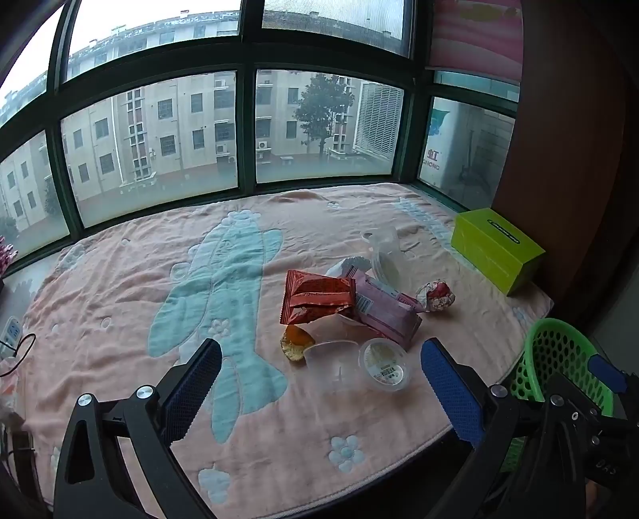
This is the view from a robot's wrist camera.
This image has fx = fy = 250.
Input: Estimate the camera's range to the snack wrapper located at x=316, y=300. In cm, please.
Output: 31.0 cm
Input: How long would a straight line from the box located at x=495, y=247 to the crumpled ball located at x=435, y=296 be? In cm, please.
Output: 21.6 cm
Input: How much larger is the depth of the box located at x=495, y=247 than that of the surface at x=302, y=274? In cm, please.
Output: 7.7 cm
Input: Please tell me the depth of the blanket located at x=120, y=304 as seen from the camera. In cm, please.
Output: 33.8 cm
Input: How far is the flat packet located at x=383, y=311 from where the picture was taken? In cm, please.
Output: 32.3 cm
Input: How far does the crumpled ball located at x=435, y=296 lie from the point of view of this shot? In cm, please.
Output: 35.5 cm
